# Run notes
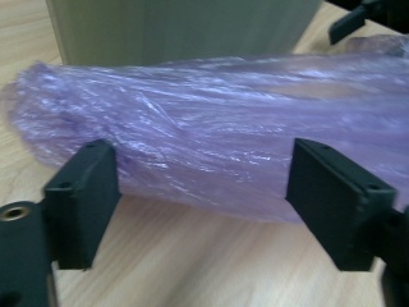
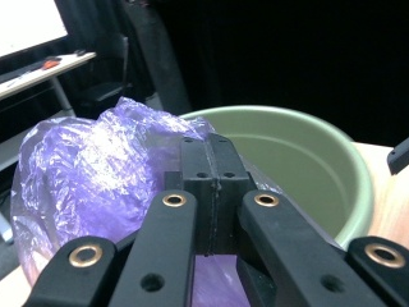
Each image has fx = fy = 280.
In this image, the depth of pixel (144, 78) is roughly 224cm.
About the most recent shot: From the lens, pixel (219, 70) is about 128cm away.
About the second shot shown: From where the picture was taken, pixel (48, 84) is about 186cm away.
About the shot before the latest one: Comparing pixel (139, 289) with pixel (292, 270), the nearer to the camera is pixel (139, 289).
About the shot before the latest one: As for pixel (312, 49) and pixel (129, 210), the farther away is pixel (312, 49).
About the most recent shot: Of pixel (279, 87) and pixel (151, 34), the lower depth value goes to pixel (279, 87).
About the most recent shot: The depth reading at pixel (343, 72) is 98cm.
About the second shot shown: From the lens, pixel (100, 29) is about 207cm away.
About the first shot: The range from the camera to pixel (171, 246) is 14cm.
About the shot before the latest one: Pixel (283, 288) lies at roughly 14cm from the camera.
